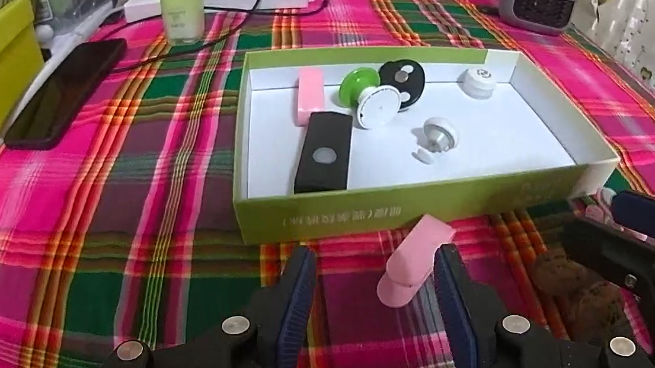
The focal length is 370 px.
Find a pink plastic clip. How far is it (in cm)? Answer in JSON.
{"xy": [416, 263], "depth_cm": 15.7}
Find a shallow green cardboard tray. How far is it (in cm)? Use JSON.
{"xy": [404, 213], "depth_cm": 18.5}
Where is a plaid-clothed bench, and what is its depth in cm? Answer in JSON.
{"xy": [78, 233], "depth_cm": 16.1}
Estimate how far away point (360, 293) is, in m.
0.165
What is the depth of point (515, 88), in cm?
31.9
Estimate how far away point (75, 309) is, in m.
0.129
